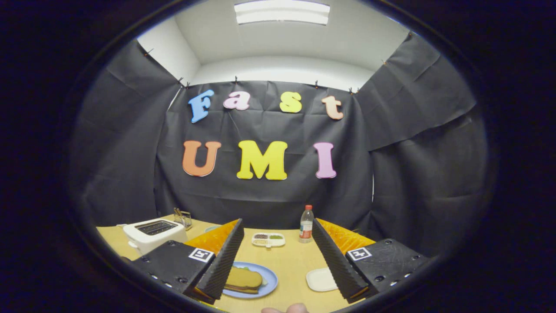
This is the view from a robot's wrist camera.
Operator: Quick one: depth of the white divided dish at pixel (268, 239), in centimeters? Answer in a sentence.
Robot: The depth of the white divided dish at pixel (268, 239) is 58.9 cm.
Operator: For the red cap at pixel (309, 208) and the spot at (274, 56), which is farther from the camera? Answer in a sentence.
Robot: Between the spot at (274, 56) and the red cap at pixel (309, 208), the one that lies farther from the camera is the spot at (274, 56).
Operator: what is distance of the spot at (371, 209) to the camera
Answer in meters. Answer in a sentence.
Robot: From the viewpoint of this photo, the spot at (371, 209) is 0.892 m away.
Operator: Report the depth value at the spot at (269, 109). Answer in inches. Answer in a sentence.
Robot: The spot at (269, 109) is at a depth of 42.7 in.
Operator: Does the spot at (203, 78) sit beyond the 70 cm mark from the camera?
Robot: yes
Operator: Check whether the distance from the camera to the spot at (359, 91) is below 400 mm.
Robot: no
